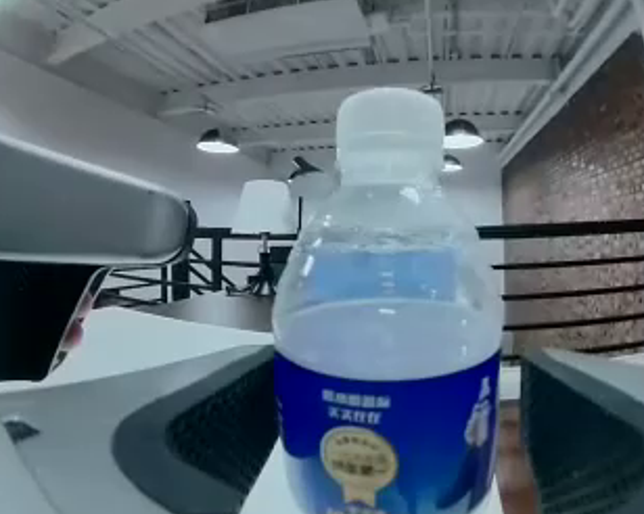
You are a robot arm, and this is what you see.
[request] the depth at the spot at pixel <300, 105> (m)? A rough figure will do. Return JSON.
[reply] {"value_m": 4.2}
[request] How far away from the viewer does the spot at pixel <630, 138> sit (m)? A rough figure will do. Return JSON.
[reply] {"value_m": 1.4}
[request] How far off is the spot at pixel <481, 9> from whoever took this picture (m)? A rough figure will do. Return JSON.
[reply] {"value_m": 1.7}
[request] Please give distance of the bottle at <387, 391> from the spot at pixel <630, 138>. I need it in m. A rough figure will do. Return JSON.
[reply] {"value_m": 2.6}
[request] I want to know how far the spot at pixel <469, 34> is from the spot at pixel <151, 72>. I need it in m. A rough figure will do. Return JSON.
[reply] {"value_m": 3.6}
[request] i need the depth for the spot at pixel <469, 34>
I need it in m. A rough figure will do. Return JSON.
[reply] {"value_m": 2.2}
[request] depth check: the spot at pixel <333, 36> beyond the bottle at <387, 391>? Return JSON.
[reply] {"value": true}
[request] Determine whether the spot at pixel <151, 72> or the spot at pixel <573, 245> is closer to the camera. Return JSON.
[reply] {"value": "spot at pixel <573, 245>"}
